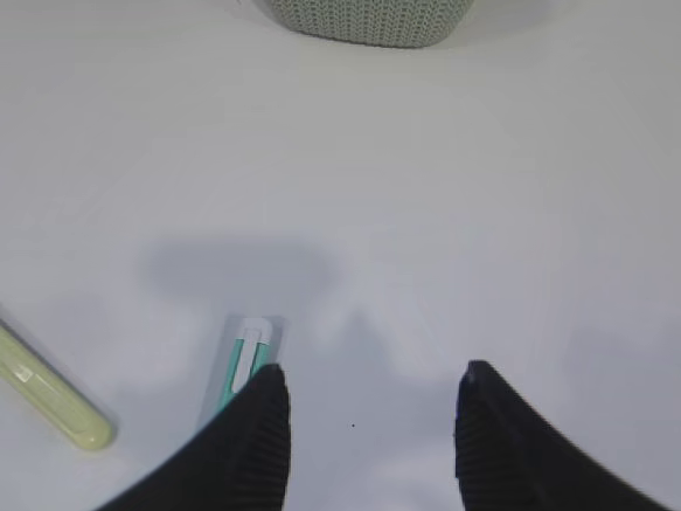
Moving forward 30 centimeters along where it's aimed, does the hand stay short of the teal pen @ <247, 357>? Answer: No
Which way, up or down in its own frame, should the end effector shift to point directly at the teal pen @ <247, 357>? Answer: Down
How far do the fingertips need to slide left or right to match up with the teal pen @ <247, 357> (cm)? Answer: Left 5.5 centimeters
